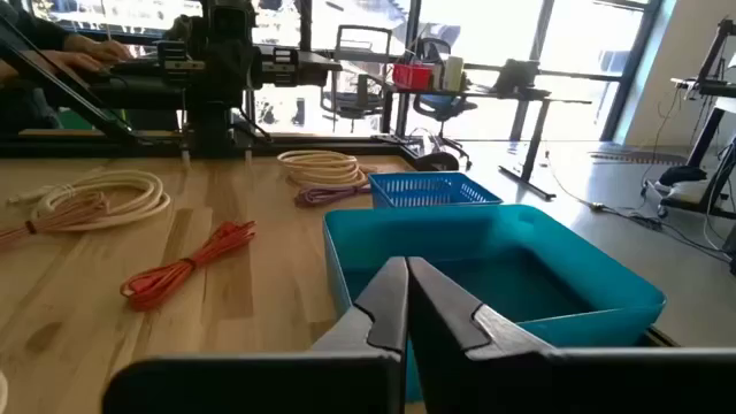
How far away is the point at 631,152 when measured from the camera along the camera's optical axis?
449.8 centimetres

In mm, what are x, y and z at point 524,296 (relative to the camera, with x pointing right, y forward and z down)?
(150, 374, 90)

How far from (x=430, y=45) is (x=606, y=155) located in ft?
9.14

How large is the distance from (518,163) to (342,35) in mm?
2102

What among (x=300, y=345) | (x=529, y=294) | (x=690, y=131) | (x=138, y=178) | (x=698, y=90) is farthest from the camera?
(x=690, y=131)

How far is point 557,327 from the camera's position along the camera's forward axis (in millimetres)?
235

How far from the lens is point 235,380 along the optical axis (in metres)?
0.04

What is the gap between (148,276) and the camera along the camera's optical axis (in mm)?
331

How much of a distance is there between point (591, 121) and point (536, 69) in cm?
238.1

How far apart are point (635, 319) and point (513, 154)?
4080 mm

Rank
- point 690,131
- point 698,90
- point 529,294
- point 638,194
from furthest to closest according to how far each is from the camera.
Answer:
point 690,131, point 638,194, point 698,90, point 529,294

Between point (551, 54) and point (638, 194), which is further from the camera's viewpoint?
point (551, 54)

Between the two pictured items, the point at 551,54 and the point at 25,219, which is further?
the point at 551,54

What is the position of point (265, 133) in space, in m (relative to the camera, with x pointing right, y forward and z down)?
(-0.225, 0.758, -0.146)

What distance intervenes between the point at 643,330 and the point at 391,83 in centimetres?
244.5

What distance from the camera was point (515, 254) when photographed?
42.2cm

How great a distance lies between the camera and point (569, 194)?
318.9 cm

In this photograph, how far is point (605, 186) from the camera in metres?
3.39

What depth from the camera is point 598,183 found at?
3.48 metres

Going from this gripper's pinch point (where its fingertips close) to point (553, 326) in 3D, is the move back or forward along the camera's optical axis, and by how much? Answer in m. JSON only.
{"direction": "forward", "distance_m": 0.124}

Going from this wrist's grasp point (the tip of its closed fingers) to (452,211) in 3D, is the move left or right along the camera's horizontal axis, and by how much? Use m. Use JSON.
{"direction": "right", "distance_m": 0.068}

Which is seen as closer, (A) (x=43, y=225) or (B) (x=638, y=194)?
(A) (x=43, y=225)

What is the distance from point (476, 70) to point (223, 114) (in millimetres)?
3857

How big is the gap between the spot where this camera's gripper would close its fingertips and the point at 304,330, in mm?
232

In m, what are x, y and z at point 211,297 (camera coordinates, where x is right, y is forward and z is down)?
(-0.149, 0.337, 0.083)

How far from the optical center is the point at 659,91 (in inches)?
175.51

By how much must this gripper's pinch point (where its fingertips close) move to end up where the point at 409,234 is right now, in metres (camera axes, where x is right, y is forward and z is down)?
(0.024, 0.271, 0.010)
